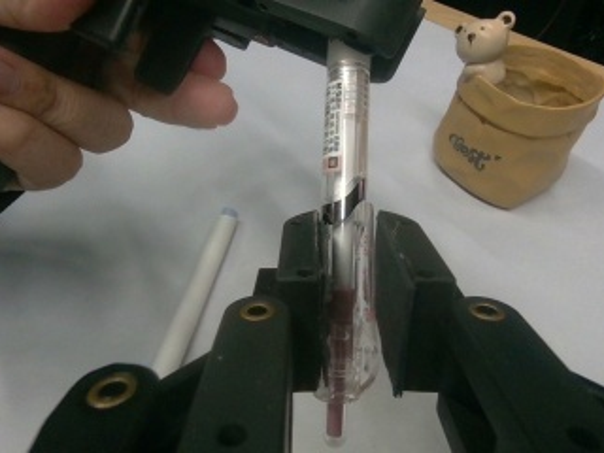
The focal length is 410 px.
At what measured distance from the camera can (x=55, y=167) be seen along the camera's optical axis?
0.468 feet

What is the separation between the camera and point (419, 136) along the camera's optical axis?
325 millimetres

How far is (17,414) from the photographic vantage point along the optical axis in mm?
191

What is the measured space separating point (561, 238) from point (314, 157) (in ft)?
0.569

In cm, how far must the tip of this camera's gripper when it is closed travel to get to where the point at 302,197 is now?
17.2

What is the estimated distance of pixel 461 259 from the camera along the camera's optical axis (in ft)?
0.792

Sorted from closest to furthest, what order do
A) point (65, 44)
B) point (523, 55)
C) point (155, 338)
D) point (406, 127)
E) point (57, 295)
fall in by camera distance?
point (65, 44) < point (155, 338) < point (57, 295) < point (523, 55) < point (406, 127)

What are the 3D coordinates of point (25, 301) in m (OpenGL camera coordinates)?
(-0.157, -0.042, -0.234)

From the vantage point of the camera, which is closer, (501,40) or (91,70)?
(91,70)

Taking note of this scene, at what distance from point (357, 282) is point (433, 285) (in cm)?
2.5

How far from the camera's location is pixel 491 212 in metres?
0.266

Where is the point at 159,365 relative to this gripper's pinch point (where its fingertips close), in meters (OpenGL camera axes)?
(-0.078, -0.060, -0.083)

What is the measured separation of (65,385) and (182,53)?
168mm

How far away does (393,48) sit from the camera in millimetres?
102

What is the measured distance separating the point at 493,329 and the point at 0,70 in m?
0.140

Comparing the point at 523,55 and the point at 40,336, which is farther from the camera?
the point at 523,55

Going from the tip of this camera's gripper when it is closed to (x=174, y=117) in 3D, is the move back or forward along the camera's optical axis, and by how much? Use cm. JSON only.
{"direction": "forward", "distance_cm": 3.3}

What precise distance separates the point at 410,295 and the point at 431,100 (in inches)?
12.81

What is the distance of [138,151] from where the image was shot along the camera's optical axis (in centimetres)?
32.3

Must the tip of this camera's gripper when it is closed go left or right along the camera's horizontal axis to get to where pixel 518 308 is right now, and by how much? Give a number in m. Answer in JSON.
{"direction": "right", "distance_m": 0.106}

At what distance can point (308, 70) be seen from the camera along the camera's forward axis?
0.403 m

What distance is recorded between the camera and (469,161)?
10.26 inches

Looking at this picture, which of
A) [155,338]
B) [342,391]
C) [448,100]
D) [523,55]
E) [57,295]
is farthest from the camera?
[448,100]

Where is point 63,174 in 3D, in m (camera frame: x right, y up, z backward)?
(-0.086, 0.019, -0.148)

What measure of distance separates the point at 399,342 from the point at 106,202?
26.2 centimetres

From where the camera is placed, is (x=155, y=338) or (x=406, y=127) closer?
(x=155, y=338)

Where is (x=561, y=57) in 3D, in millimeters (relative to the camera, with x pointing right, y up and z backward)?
(159, 104, -248)
